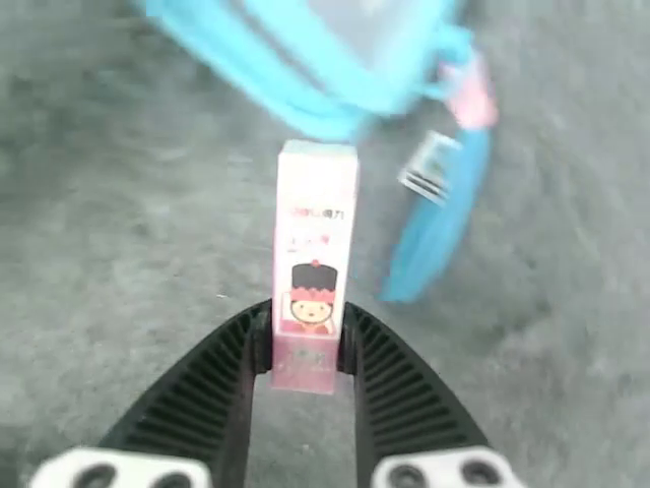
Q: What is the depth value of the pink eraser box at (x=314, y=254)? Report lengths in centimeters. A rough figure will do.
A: 11 centimeters or so.
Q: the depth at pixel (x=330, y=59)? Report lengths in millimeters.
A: About 213 millimeters from the camera.
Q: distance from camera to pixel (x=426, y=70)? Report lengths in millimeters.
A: It's 221 millimeters away.
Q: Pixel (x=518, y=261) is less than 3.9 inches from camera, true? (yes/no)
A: No.
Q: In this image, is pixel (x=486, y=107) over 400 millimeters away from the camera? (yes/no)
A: No.
